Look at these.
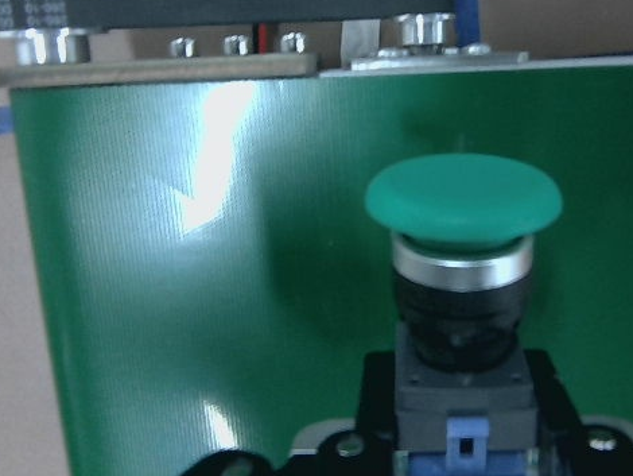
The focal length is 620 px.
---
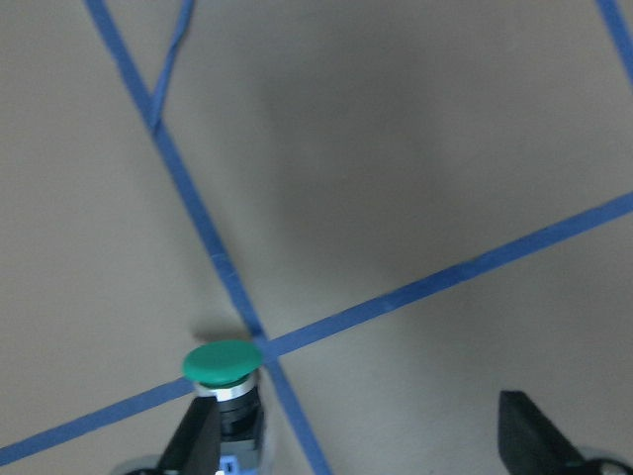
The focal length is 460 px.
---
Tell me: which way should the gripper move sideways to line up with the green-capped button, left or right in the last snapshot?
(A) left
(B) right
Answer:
(A)
